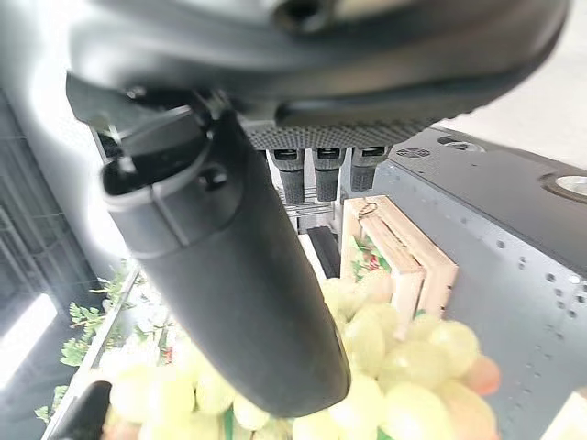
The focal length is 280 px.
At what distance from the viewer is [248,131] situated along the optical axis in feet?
0.231

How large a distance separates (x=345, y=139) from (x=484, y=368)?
0.369 feet

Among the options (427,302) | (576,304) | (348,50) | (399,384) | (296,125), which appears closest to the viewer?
(348,50)

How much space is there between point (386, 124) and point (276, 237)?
1.49 inches

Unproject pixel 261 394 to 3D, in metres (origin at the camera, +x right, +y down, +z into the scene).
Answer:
(-0.008, 0.044, 0.073)

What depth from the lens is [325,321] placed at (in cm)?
7.6

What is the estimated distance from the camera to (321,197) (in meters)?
0.174

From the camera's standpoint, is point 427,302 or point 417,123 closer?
point 417,123

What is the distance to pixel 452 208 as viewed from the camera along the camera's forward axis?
57.4 cm

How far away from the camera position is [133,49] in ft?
0.134

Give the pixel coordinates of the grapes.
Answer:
(385, 368)

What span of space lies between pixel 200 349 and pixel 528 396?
644 millimetres

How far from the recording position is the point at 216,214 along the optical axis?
0.169 ft

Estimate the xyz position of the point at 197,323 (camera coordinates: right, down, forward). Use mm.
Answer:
(-21, 21, 61)

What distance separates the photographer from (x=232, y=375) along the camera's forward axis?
69mm

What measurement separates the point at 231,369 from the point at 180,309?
21mm

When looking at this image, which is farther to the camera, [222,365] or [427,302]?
[427,302]

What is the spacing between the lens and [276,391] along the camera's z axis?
0.073m
